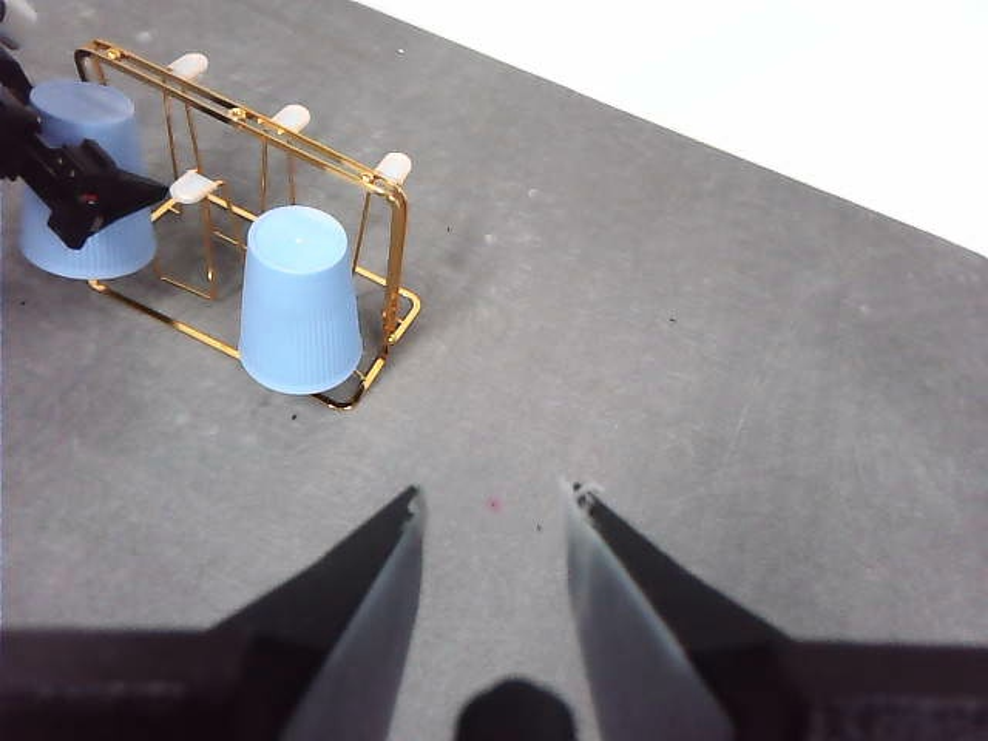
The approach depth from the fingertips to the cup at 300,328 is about 12 in.
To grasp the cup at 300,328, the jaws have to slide left.
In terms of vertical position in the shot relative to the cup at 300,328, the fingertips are further down.
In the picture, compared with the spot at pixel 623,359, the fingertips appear lower.
